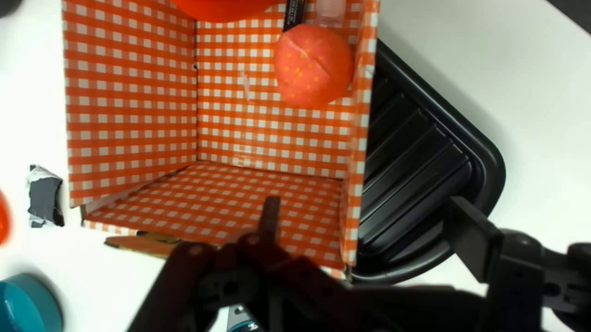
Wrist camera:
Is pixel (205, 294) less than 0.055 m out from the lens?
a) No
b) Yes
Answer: a)
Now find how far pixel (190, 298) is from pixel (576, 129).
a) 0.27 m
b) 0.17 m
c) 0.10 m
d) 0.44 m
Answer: a)
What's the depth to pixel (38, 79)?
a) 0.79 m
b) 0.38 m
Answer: b)
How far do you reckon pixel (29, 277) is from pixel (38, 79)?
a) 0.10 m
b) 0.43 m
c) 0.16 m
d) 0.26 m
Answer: d)
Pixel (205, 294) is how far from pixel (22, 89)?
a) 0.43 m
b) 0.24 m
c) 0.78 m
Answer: a)
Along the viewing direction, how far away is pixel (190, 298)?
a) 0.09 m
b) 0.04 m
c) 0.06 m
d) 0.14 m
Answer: a)
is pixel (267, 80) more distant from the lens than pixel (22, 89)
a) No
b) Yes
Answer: a)
